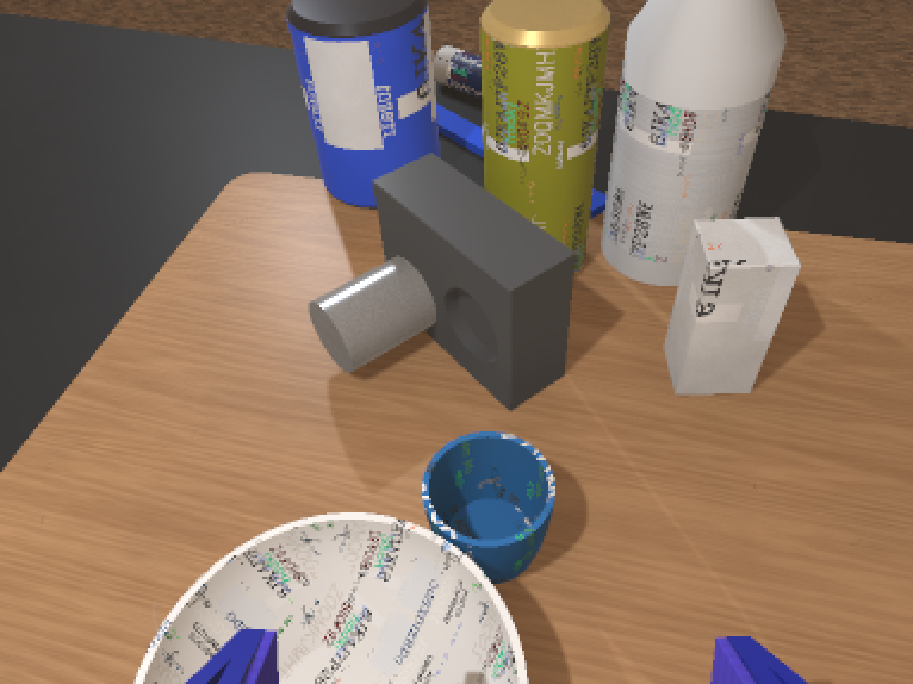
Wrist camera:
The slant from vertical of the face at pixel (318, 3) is 90 degrees.
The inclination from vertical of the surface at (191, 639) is 27 degrees.
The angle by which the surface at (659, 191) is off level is 90 degrees.
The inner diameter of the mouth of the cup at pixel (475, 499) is 4 cm.
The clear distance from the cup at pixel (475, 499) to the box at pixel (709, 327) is 9 cm.
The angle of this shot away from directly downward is 43 degrees.
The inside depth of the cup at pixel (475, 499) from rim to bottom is 4 cm.
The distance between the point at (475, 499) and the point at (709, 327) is 12 cm.
